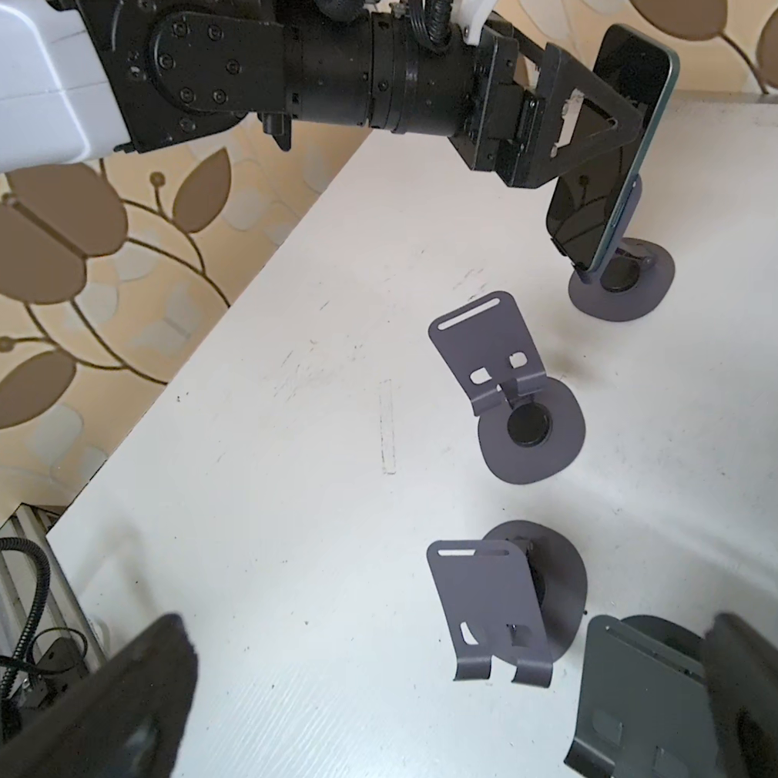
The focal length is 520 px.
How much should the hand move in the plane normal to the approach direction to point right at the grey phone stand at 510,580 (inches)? right by 1.4 in; down by 5.7 in
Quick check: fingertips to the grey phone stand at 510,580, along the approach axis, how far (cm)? roughly 13.4 cm
